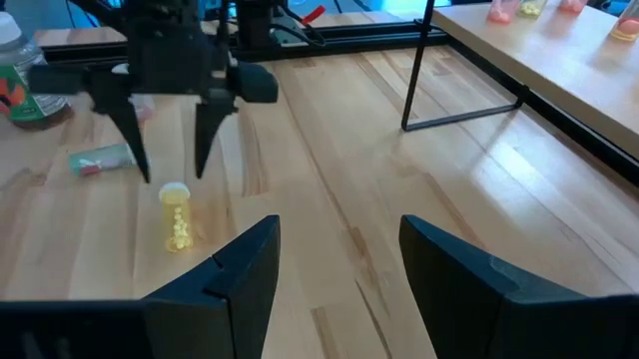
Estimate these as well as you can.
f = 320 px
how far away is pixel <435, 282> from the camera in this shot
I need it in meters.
0.083 meters
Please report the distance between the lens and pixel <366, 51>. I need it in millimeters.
575 millimeters
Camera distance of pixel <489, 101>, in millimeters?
485 millimeters
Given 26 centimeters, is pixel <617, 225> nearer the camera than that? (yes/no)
no
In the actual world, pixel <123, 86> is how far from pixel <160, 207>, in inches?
4.6 inches
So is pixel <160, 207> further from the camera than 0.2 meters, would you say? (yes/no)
yes
